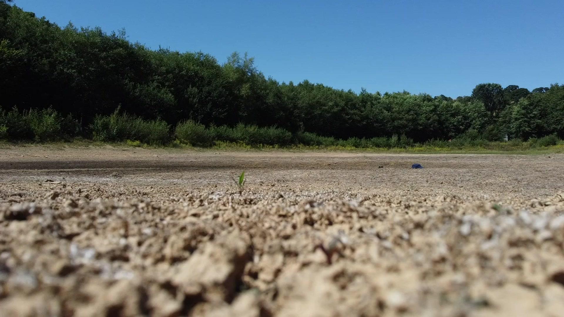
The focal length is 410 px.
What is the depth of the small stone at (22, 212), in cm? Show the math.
Edges: (3, 213), (41, 209)
Real span: about 25.6 cm
Span in the image = sqrt((41 - 3)^2 + (213 - 209)^2) = 38 px
Distance = focal length * real span / span in the image = 410 * 25.6 / 38 = 276.2 cm
